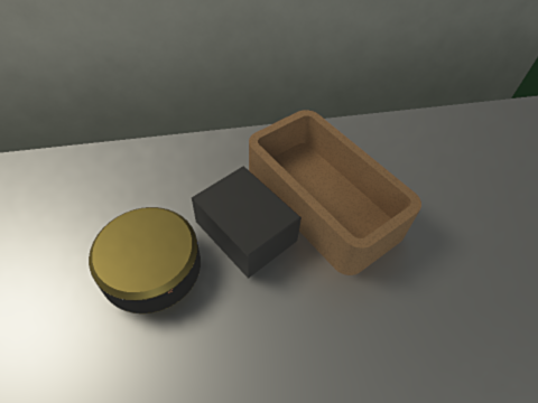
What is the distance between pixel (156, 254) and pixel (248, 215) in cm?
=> 8.0cm.
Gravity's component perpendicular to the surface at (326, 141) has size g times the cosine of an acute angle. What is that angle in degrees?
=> 90°.
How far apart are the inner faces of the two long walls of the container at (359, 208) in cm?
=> 6.6cm.
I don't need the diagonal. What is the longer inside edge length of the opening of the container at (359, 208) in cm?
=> 13.8cm.
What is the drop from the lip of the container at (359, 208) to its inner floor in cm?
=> 3.8cm.
